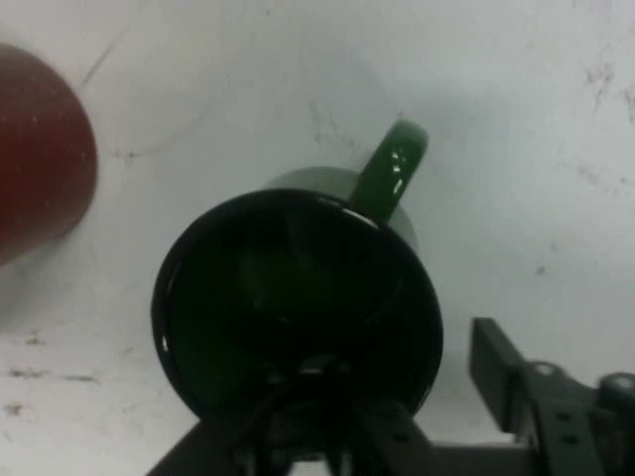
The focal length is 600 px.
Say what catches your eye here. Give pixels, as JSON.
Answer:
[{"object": "green mug", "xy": [287, 297]}]

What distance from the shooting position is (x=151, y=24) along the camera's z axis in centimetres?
24.3

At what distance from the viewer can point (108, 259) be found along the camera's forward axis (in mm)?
280

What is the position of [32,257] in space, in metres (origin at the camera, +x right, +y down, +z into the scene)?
(-0.135, 0.009, 0.286)

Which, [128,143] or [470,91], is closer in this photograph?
[470,91]

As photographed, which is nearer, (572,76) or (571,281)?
(572,76)

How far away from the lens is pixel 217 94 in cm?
24.8

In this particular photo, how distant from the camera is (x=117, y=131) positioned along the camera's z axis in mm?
260

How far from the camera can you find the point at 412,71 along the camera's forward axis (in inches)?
9.21

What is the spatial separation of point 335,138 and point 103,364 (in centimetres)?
16.2

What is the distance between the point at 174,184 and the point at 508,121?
142 millimetres

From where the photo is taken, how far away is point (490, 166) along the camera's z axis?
241 mm

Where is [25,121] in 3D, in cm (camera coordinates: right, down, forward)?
(-10.5, -4.2, 21.7)

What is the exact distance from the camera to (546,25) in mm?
223

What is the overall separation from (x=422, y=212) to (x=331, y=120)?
54 mm

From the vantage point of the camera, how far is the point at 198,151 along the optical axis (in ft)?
0.84

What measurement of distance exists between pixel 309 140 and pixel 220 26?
5.6 cm

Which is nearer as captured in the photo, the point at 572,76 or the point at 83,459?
the point at 572,76
